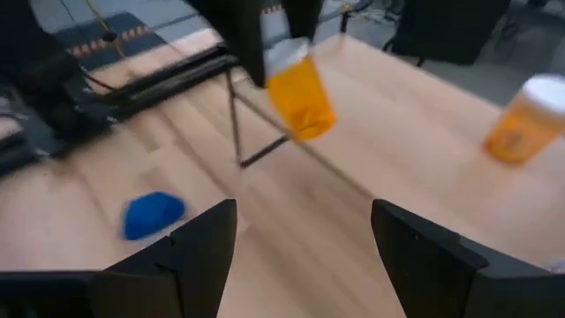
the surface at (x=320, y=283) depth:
0.335 m
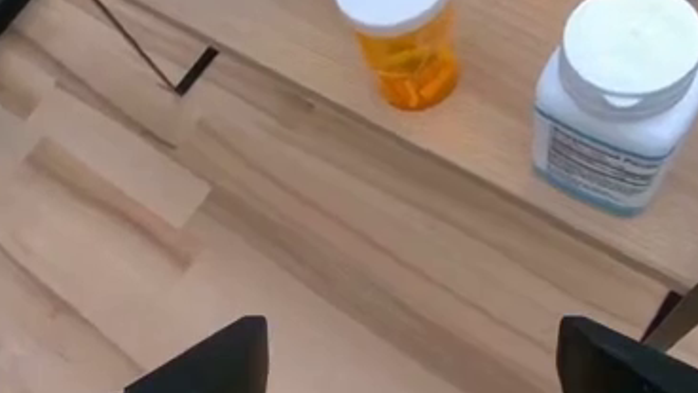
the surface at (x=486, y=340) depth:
0.379 m
